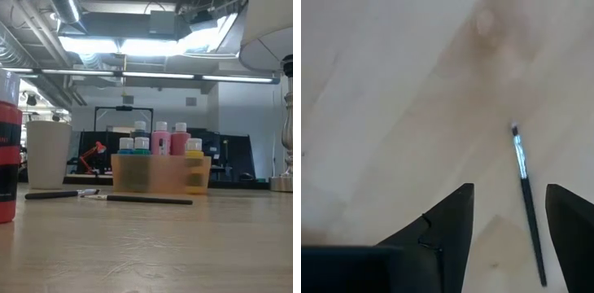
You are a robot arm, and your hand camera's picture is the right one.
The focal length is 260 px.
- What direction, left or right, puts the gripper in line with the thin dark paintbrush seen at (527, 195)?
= right
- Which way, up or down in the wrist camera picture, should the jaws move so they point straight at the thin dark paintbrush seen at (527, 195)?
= down
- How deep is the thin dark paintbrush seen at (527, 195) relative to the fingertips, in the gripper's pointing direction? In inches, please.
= 3
